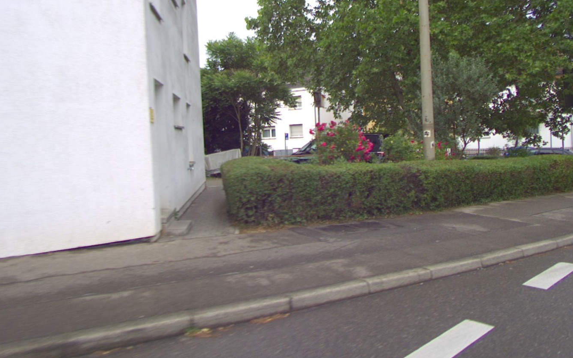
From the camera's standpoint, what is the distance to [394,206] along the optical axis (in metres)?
9.02

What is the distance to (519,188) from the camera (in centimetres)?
1175

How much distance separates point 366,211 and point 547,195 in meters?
6.57

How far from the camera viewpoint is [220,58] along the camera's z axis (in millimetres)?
27059

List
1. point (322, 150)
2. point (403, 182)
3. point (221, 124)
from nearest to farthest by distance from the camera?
point (403, 182), point (322, 150), point (221, 124)

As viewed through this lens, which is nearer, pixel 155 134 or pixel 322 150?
pixel 155 134

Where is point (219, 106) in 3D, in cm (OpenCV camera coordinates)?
(-455, -472, 2815)

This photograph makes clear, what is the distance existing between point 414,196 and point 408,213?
1.61 feet

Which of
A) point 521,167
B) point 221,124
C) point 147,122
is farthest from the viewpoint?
point 221,124

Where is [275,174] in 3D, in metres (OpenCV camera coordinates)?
(-0.20, -0.07, 7.27)

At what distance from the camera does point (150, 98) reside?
20.4ft

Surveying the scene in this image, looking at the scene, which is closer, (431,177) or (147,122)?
(147,122)

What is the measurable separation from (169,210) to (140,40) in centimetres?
281

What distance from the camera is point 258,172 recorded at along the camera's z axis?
7.26 metres

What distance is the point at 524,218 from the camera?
8709 mm

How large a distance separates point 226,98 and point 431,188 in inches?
884

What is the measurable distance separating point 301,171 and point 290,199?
512mm

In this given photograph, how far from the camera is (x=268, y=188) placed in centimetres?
722

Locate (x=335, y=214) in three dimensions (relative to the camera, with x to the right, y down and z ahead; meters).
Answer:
(0.93, 0.64, 8.20)

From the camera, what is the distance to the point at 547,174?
12352mm

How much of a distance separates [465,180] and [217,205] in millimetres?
5869

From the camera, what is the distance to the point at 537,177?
1215 centimetres

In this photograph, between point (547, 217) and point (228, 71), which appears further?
point (228, 71)
